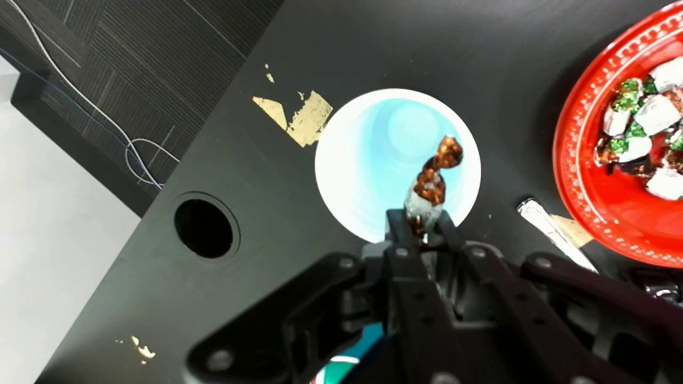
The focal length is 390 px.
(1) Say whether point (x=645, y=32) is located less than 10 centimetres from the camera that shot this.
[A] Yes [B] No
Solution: [B] No
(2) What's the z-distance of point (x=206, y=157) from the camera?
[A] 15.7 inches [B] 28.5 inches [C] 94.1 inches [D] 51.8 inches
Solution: [A] 15.7 inches
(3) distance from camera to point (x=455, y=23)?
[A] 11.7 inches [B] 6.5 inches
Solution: [A] 11.7 inches
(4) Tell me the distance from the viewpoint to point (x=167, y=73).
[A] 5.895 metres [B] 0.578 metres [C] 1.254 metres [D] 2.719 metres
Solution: [C] 1.254 metres
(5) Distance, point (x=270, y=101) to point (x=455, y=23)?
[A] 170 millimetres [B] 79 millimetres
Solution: [A] 170 millimetres
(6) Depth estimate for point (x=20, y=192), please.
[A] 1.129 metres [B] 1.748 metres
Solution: [A] 1.129 metres
